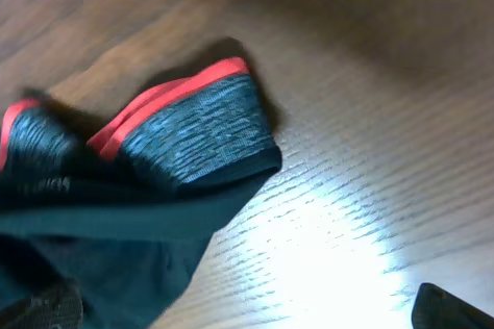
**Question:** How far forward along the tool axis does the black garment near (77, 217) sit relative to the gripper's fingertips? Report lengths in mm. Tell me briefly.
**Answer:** 69 millimetres ahead.

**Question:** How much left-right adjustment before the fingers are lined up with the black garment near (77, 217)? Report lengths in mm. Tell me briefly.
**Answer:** 82 millimetres to the left, more or less.

